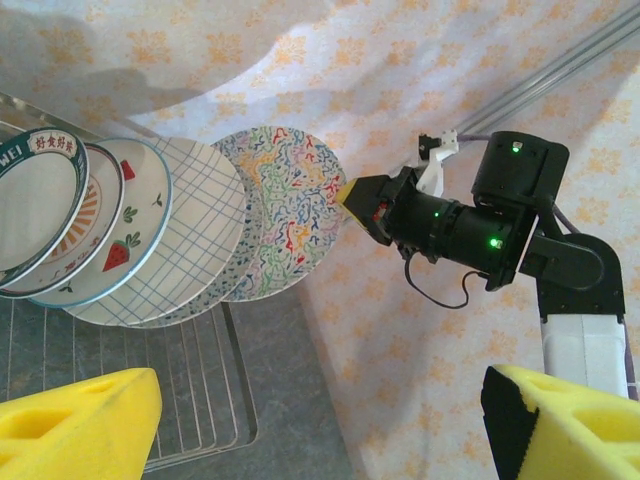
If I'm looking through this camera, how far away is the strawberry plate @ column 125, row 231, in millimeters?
419
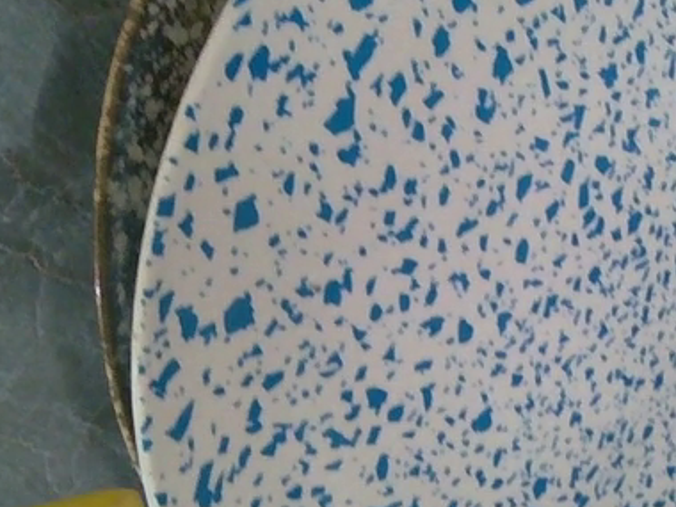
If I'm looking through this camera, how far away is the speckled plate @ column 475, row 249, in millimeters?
168
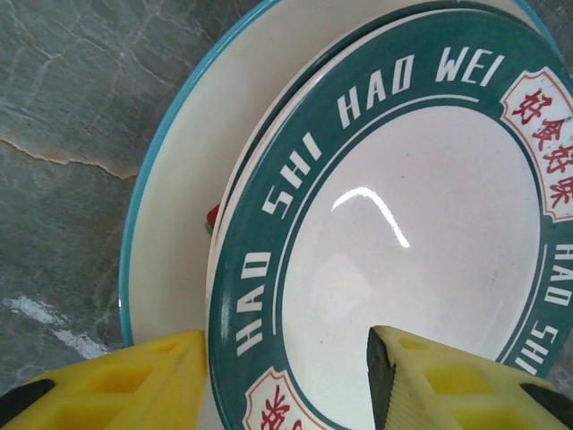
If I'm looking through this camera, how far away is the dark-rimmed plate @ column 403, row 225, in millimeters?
135
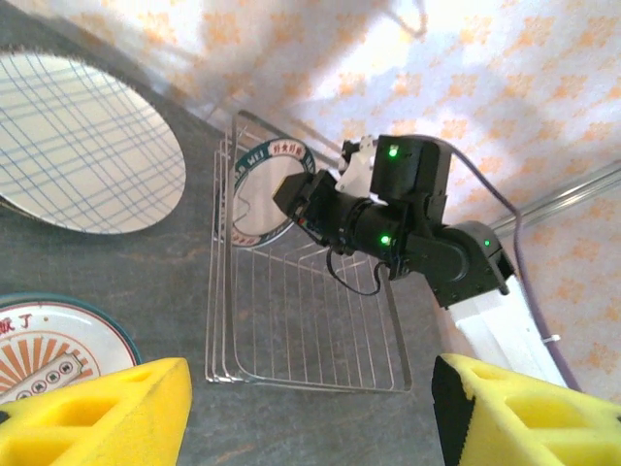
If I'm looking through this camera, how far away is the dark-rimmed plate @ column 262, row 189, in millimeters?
554
